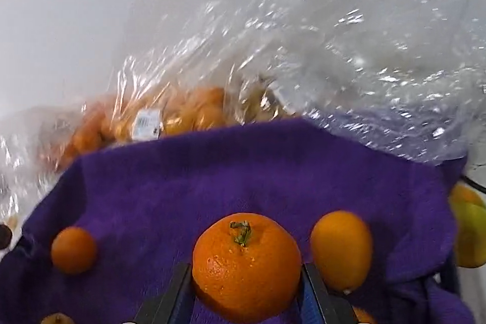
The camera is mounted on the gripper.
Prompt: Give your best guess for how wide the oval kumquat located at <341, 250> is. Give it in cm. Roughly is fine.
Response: 3 centimetres

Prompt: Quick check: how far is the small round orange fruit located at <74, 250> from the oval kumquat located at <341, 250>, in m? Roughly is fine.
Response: 0.19 metres

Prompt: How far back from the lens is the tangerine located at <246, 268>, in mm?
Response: 102 millimetres

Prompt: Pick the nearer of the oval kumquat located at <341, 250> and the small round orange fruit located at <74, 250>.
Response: The oval kumquat

